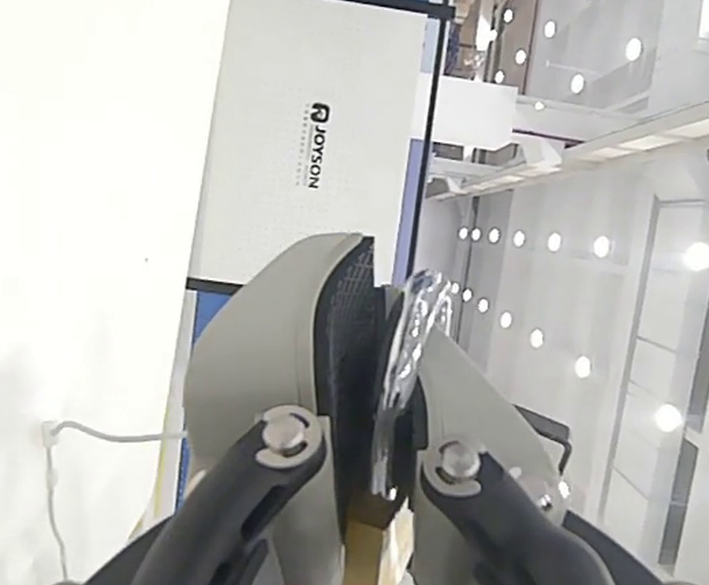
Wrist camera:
From where the picture was taken, the point at <596, 197> is about 9.63m away.
The estimated distance from the point at <116, 427> to the point at <353, 120> is 2.71m.
The distance from the camera to the point at <548, 233> exceeds that to the point at <116, 427> by 9.83m.
The direct distance between the point at <596, 197> and the point at <258, 44> works out to 7.76m.
Out of the point at <258, 44> and the point at <660, 380>, the one further from the camera is the point at <660, 380>.
